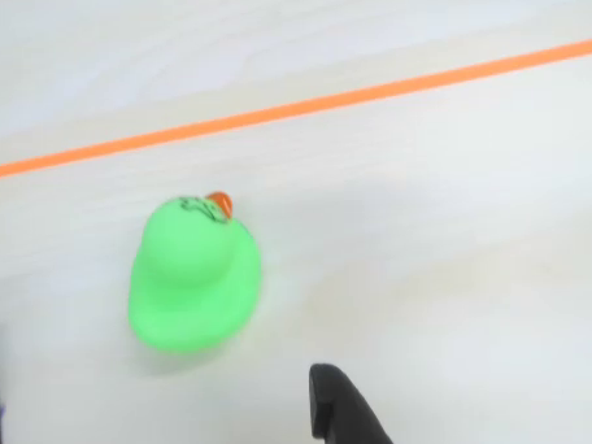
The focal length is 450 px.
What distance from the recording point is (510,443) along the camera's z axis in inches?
6.52

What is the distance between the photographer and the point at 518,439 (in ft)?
0.545

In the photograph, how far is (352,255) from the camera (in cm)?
21.1

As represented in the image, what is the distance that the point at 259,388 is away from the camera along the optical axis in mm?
181

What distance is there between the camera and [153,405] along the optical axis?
0.590ft

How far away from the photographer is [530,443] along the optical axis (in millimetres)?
165

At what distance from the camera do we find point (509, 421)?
16.9cm

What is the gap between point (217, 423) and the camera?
0.175 m

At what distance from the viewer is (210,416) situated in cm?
17.6
